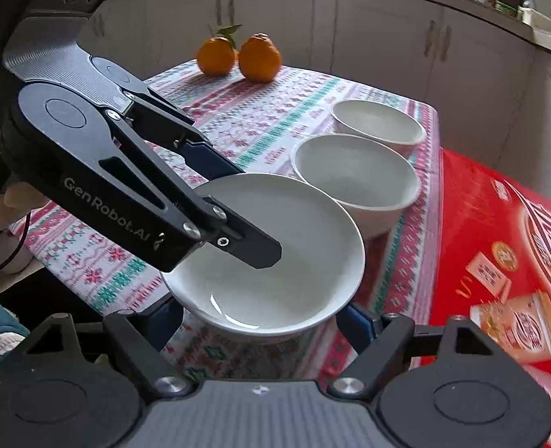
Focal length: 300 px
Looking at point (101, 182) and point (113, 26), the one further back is point (113, 26).
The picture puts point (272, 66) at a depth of 49.3 centimeters.
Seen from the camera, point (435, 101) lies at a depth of 95.9 centimeters.
